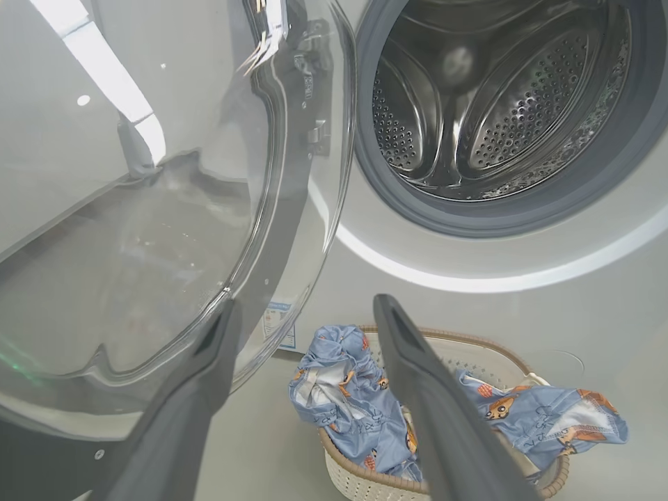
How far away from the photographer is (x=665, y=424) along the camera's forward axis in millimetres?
593

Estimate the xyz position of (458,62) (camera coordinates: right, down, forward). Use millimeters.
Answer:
(223, -339, 644)

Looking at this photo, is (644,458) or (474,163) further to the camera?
(474,163)

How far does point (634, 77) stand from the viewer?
358mm

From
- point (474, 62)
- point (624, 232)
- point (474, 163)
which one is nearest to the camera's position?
point (624, 232)

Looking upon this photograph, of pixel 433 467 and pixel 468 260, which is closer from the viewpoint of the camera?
pixel 433 467

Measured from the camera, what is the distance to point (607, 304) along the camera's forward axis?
472mm

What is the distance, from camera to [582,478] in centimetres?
50.6

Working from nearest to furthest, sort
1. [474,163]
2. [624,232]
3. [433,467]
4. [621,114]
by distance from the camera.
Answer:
[433,467]
[621,114]
[624,232]
[474,163]

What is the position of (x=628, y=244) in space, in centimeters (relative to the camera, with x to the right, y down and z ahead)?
(35.4, -0.7, 43.3)

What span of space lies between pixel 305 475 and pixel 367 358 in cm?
19.4

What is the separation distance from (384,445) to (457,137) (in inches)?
23.54

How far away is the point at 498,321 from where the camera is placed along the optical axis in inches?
20.07

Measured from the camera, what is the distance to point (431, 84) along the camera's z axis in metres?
0.686

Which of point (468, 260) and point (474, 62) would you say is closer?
point (468, 260)

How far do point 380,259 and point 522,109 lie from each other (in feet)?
1.441

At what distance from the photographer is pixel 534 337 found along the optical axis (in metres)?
0.519

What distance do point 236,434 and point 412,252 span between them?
0.392 meters

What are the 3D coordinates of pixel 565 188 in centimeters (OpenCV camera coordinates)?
(27.1, -7.2, 42.4)

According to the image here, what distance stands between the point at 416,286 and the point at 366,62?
11.47 inches

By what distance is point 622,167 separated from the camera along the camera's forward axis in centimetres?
40.1

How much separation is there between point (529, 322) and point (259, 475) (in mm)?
446

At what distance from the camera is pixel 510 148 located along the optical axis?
2.356ft
